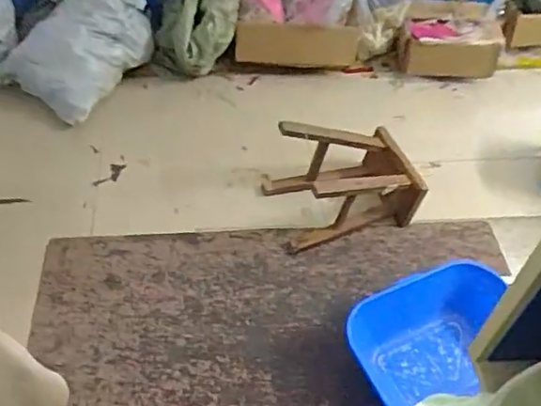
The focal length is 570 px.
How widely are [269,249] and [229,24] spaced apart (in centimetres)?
100.4

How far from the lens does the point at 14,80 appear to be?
92.58 inches

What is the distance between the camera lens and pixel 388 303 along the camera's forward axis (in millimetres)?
1665

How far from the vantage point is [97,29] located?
2.30 m

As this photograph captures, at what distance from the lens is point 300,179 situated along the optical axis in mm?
2097

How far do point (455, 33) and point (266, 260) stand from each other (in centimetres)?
148.3

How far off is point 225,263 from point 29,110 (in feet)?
3.69

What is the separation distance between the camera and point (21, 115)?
2307mm

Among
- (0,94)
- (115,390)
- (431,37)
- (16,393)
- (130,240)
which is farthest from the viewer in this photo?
(431,37)

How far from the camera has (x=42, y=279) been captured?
185.8cm

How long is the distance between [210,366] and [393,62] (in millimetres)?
1620

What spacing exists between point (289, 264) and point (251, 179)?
44.8 centimetres

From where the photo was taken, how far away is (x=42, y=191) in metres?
2.08

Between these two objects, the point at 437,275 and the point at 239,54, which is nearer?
the point at 437,275

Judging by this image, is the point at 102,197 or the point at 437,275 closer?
the point at 437,275

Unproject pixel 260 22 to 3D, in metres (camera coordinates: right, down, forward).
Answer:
(-0.042, -0.768, 2.430)

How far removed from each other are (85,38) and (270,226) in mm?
1121

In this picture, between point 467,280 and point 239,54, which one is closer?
point 467,280

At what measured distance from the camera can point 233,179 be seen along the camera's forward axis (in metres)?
2.06

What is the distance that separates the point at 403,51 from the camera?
2.57m

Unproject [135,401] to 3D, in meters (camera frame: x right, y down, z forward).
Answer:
(-0.373, 0.550, 1.583)

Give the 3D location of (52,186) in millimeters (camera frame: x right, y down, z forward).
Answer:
(-804, -60, 2105)

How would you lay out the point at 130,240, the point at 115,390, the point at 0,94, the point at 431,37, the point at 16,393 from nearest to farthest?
the point at 16,393, the point at 115,390, the point at 130,240, the point at 0,94, the point at 431,37
